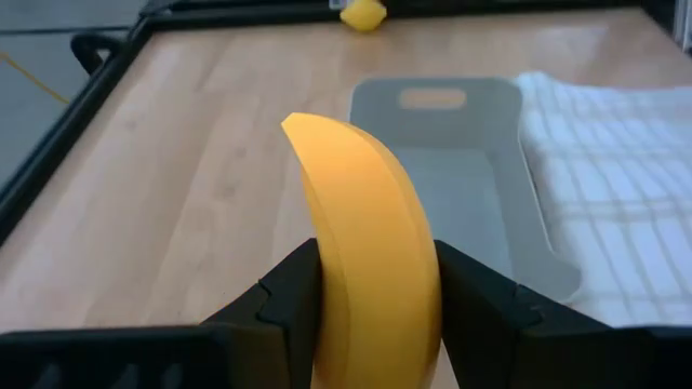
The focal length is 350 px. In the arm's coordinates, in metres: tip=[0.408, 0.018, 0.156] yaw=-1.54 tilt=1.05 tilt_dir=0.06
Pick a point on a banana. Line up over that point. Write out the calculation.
Banana: at (368, 243)
Spot straight below the gripper: (381, 258)
Offset right in the picture: about -0.004 m
Offset up in the picture: about -0.010 m (measured parallel to the ground, though from here the point appears above the landing spot)
Picture right, in the arm's axes = (cos(yaw), sin(yaw)) = (cos(-1.54), sin(-1.54)) = (0.031, -1.000)
Picture up, in the arm's axes = (-sin(yaw), cos(yaw)) = (1.000, 0.031)
Move = offset right * picture right + offset up * picture up = -0.004 * (0.031, -1.000) + (-0.010) * (1.000, 0.031) = (-0.010, 0.004) m
Goal = tip + move = (0.408, 0.018) + (-0.010, 0.004) = (0.398, 0.022) m
Distance to move = sqrt((-0.010)^2 + 0.004^2) = 0.011 m
Lined up to begin with (within 0.02 m)? 0.011 < 0.02, so yes
